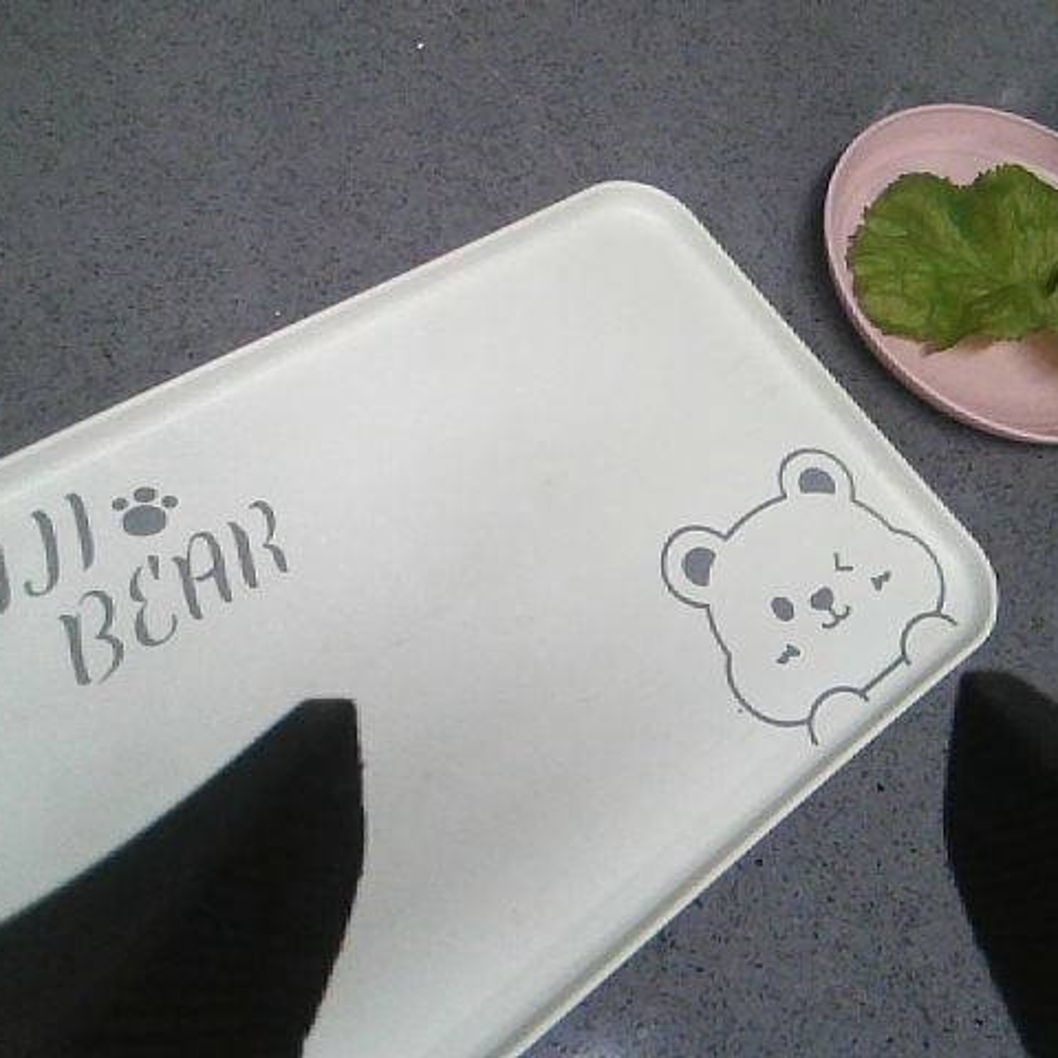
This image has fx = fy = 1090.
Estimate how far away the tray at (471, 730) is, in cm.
40.5
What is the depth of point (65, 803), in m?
0.351
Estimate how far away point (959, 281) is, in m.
0.530
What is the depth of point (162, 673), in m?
0.377
